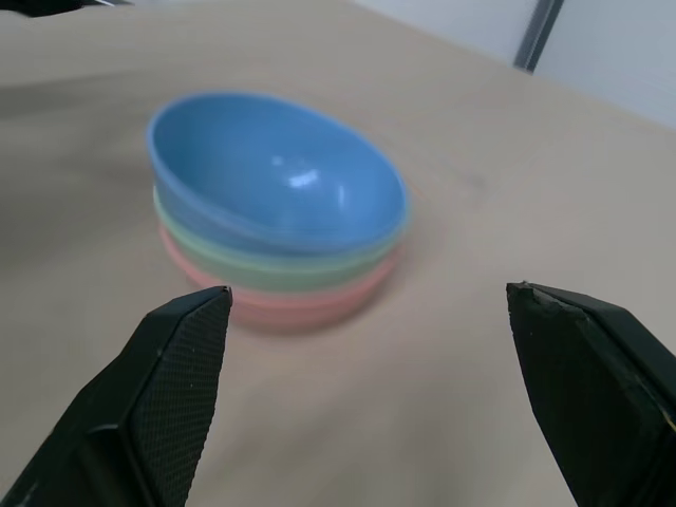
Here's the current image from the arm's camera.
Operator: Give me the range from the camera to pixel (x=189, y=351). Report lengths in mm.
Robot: Roughly 75 mm.
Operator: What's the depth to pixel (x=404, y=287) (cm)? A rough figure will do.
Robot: Around 26 cm.
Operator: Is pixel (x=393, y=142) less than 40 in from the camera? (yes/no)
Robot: Yes.
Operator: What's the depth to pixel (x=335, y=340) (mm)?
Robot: I'd say 223 mm.
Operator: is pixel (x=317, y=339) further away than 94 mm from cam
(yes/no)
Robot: Yes.
